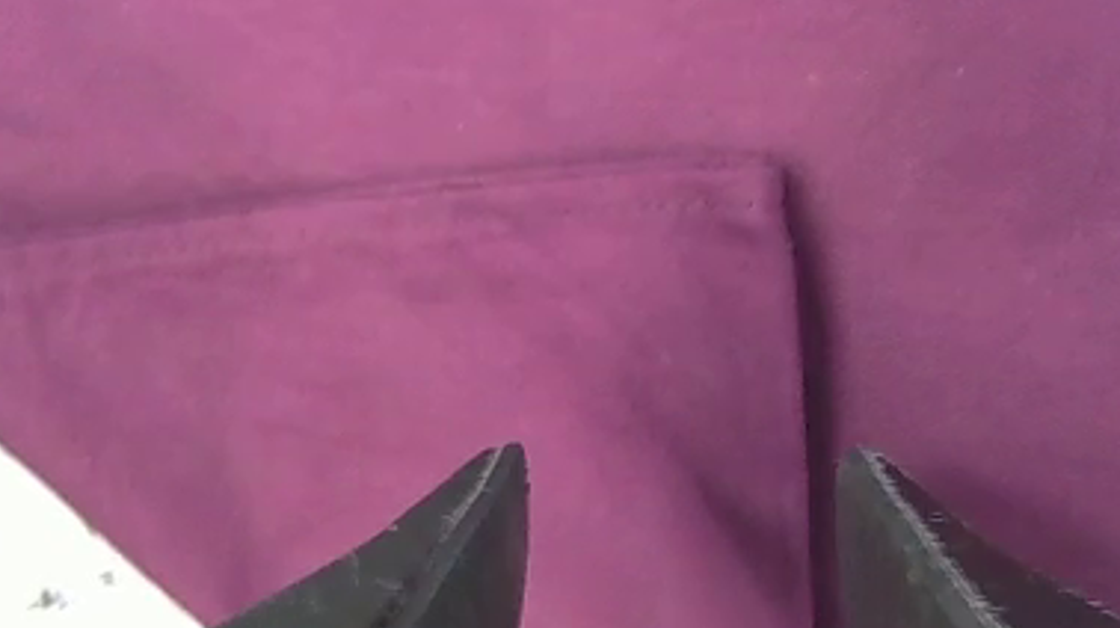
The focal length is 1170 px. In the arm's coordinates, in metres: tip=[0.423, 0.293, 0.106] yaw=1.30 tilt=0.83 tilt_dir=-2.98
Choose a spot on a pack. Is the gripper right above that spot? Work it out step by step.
Pack: at (697, 51)
Where the gripper would land: (755, 432)
Offset right in the picture ≈ -0.010 m
Offset up in the picture ≈ 0.056 m
Picture right, in the arm's axes = (cos(yaw), sin(yaw)) = (cos(1.30), sin(1.30)) = (0.267, 0.964)
Picture up, in the arm's axes = (-sin(yaw), cos(yaw)) = (-0.964, 0.267)
Move = offset right × picture right + offset up × picture up = -0.010 × (0.267, 0.964) + 0.056 × (-0.964, 0.267) = (-0.057, 0.005) m
New position = tip + move = (0.423, 0.293) + (-0.057, 0.005) = (0.366, 0.298) m
Distance to move = √((-0.057)² + 0.005²) = 0.057 m
Lined up (within 0.02 m)? 0.057 ≥ 0.02, so no
